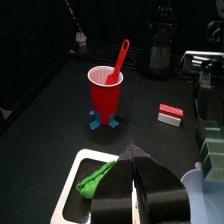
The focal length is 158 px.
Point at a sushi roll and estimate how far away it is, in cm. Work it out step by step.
Pixel: (172, 116)
Edges: (159, 112), (181, 118)
Span in pixels = √((181 − 159)² + (118 − 112)²) = 23 px
Real span ≈ 7.1 cm
Distance = focal length × real span / span in pixels = 158 × 7.1 / 23 = 48.8 cm
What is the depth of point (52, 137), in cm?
44.1
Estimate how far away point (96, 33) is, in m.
0.925
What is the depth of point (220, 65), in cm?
28.9
